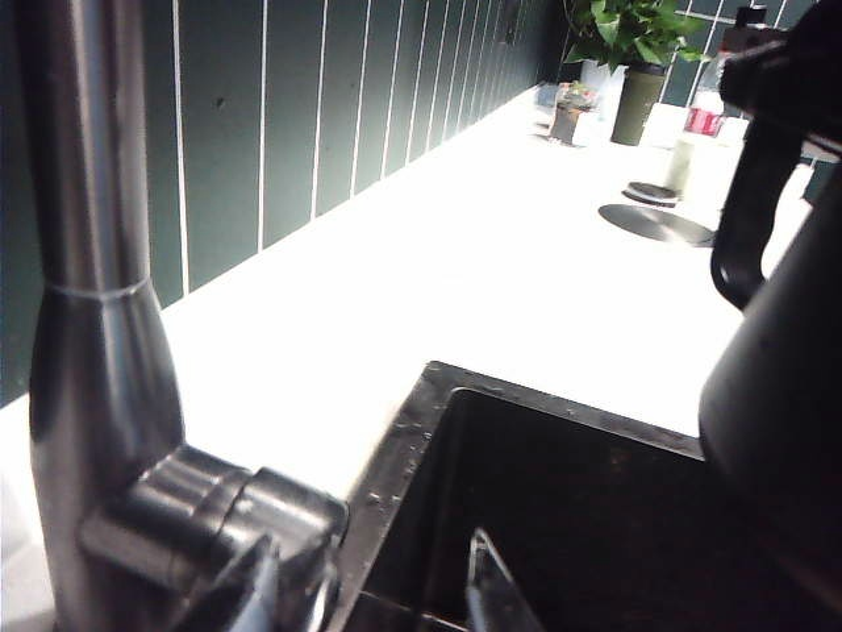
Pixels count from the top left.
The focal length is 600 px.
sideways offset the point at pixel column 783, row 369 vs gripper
84 mm to the right
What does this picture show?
A kitchen counter with a dark sink and a metallic faucet in front, a large black object with a handle on the right, and a leafy plant and other items in the background against a tiled wall.
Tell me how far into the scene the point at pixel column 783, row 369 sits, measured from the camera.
128 mm
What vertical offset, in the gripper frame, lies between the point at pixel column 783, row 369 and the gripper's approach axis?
8 mm up
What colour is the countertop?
The countertop is white.
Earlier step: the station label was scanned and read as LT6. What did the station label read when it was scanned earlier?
The station label read LT6.
